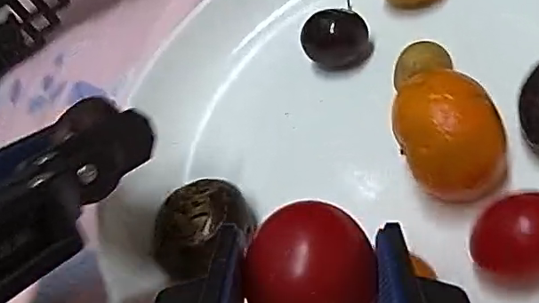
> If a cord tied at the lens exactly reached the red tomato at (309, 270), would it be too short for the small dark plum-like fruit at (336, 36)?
Yes
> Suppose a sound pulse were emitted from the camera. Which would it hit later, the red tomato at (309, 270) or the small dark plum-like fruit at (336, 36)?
The small dark plum-like fruit
